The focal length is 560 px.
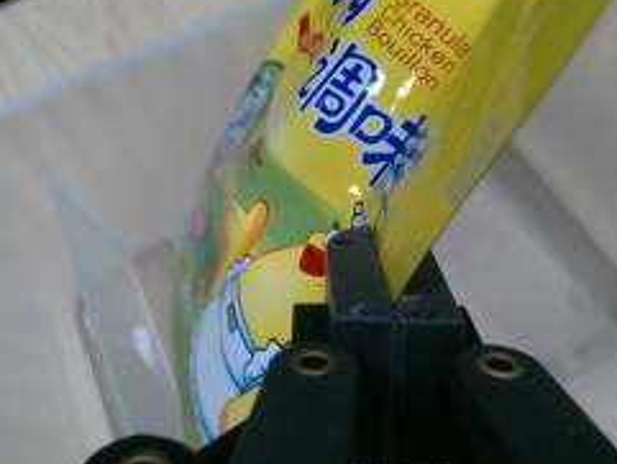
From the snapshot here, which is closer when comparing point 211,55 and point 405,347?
point 405,347

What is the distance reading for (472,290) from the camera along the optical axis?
22.7 centimetres

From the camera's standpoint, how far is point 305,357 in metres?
0.073

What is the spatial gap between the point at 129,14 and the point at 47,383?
0.689 feet

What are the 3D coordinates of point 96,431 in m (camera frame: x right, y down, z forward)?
(-0.081, 0.076, 0.213)

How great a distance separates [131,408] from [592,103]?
228 mm

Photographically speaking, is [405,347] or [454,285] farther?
[454,285]

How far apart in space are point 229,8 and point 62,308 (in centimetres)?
18.7

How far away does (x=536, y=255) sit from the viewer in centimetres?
23.2

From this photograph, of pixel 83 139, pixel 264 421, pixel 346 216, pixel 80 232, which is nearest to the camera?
pixel 264 421

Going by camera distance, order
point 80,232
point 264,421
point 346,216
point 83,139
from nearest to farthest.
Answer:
point 264,421, point 346,216, point 83,139, point 80,232

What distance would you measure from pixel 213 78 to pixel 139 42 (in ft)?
0.435

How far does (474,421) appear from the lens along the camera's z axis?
0.063 m

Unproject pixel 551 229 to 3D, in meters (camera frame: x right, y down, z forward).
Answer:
(0.104, -0.001, 0.237)

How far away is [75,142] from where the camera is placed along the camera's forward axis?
191mm

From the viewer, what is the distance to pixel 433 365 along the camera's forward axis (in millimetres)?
76

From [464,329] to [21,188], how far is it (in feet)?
0.541

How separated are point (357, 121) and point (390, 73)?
0.012 m

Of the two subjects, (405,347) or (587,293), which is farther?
(587,293)

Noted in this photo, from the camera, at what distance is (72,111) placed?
0.183 m

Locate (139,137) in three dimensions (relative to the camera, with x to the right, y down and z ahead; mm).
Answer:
(-61, -35, 203)

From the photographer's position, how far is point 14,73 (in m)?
0.306

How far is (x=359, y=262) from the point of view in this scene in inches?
3.63
